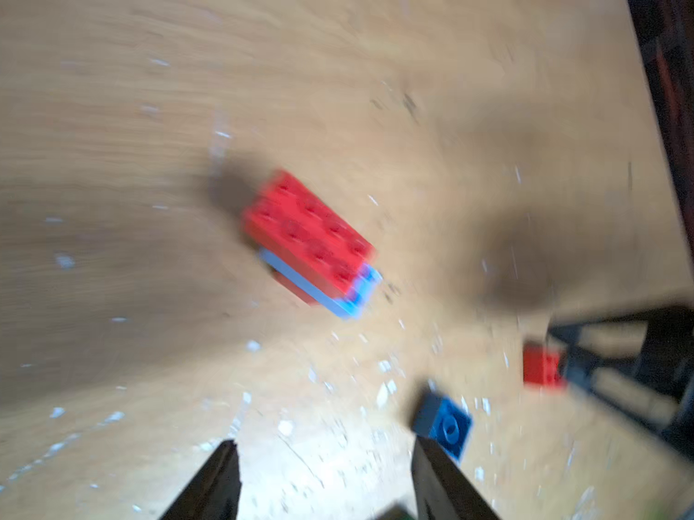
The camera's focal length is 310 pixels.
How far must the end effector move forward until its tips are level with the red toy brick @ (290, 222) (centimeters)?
8.4
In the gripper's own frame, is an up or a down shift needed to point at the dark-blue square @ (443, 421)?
down
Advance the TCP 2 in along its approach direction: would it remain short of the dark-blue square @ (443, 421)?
yes
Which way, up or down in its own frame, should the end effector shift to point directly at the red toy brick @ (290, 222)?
up
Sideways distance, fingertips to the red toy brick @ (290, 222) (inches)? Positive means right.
-0.6
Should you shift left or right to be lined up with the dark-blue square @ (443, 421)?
right
